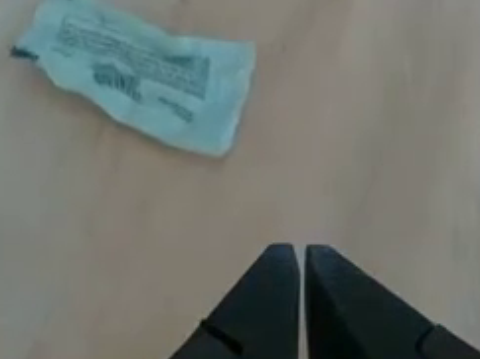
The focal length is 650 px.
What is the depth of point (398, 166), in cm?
17.1
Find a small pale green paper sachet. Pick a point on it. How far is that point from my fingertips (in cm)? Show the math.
Where the fingertips would meet: at (315, 280), depth ≈ 10.9 cm
Small pale green paper sachet: at (166, 81), depth ≈ 16.3 cm
Forward = object depth - fingertip depth = 16.3 - 10.9 = 5.4 cm
Right of the fingertips ≈ -3.2 cm
Down from the fingertips ≈ -4.1 cm
Distance = sqrt(forward^2 + right^2 + down^2) = sqrt(5.4^2 + (-3.2)^2 + (-4.1)^2) = 7.5 cm
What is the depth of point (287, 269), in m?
0.098
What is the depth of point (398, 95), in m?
0.178
